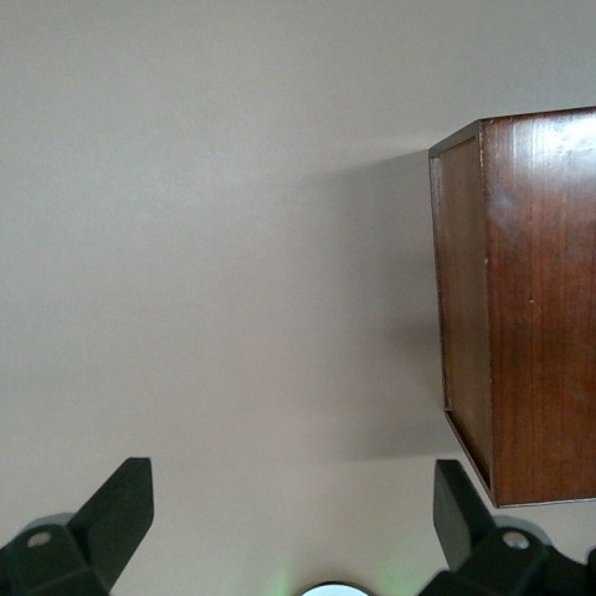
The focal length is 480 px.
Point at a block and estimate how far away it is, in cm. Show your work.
Pixel: (574, 216)
Edge pixels: (571, 109), (595, 497)
Size in the image = √((595 − 571)² + (497 − 109)²) = 389 px
Real size ≈ 34.0 cm
Depth = focal length × real size ÷ size in the image = 480 × 34.0 ÷ 389 = 42.0 cm
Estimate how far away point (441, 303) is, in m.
0.61
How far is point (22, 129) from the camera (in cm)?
58.9
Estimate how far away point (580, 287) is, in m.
0.40
